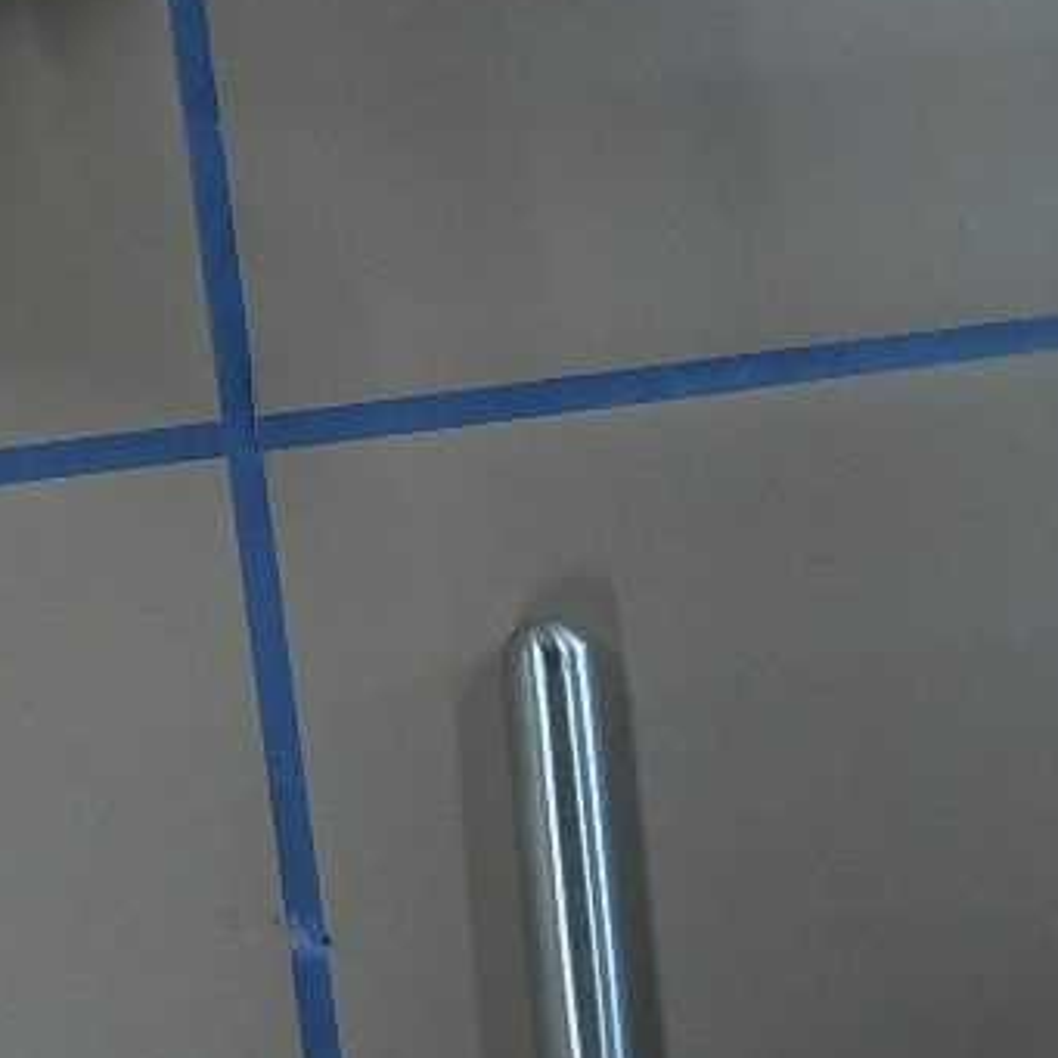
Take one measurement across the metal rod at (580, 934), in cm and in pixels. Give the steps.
Physical size ≈ 2.2 cm
Edges: (531, 939), (618, 931)
Size in the image = √((618 - 531)² + (939 - 931)²) = 87 px
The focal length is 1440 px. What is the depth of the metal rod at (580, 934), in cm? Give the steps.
Depth = focal length × physical size / size in the image = 1440 × 2.2 / 87 = 36.4 cm
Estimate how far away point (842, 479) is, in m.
0.394
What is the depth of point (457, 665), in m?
0.388
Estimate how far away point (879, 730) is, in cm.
39.2
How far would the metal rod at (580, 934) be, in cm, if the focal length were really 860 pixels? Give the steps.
Depth = focal length × physical size / size in the image = 860 × 2.2 / 87 = 21.7 cm
